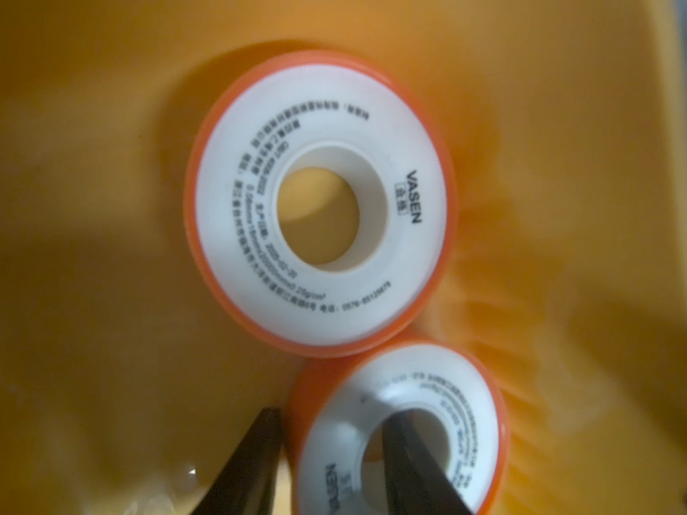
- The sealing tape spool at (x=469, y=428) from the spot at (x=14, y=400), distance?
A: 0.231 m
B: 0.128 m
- B: 0.128 m
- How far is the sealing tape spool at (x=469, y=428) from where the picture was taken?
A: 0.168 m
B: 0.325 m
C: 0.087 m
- C: 0.087 m
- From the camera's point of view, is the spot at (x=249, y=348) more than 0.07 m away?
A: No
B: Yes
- B: Yes
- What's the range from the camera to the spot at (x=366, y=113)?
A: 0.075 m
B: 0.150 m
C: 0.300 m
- A: 0.075 m
